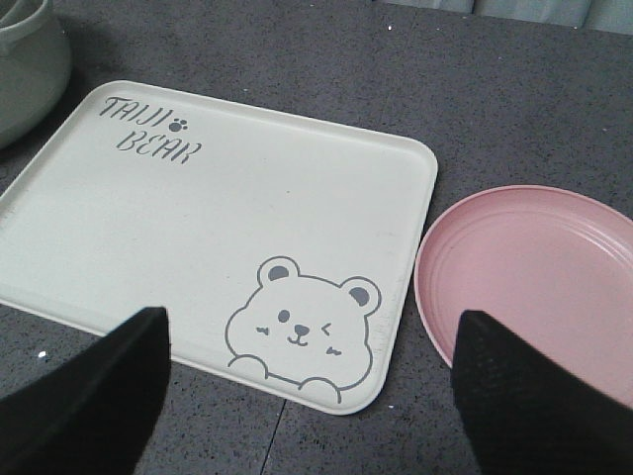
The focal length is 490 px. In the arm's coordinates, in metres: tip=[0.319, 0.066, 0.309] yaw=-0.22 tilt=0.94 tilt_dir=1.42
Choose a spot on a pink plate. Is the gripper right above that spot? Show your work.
Pink plate: pixel (537, 256)
Spot straight below the gripper: (339, 467)
Gap right in the image ≈ 0.164 m
Gap up in the image ≈ 0.155 m
Image right, in the arm's axes = (cos(yaw), sin(yaw)) = (cos(-0.22), sin(-0.22)) = (0.976, -0.218)
Image up, in the arm's axes = (-sin(yaw), cos(yaw)) = (0.218, 0.976)
Move = gap right * image right + gap up * image up = 0.164 * (0.976, -0.218) + 0.155 * (0.218, 0.976) = (0.194, 0.116) m
Goal = tip + move = (0.319, 0.066) + (0.194, 0.116) = (0.513, 0.182) m
Length of the move = sqrt(0.194^2 + 0.116^2) = 0.226 m
Lined up (within 0.02 m)? 0.226 >= 0.02, so no
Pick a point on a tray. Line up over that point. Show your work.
Tray: pixel (262, 223)
Spot straight below the gripper: (339, 467)
Gap right in the image ≈ -0.065 m
Gap up in the image ≈ 0.195 m
Image right, in the arm's axes = (cos(yaw), sin(yaw)) = (cos(-0.22), sin(-0.22)) = (0.976, -0.218)
Image up, in the arm's axes = (-sin(yaw), cos(yaw)) = (0.218, 0.976)
Move = gap right * image right + gap up * image up = -0.065 * (0.976, -0.218) + 0.195 * (0.218, 0.976) = (-0.021, 0.204) m
Goal = tip + move = (0.319, 0.066) + (-0.021, 0.204) = (0.298, 0.270) m
Length of the move = sqrt((-0.021)^2 + 0.204^2) = 0.205 m
Lined up to begin with (within 0.02 m)? 0.205 >= 0.02, so no
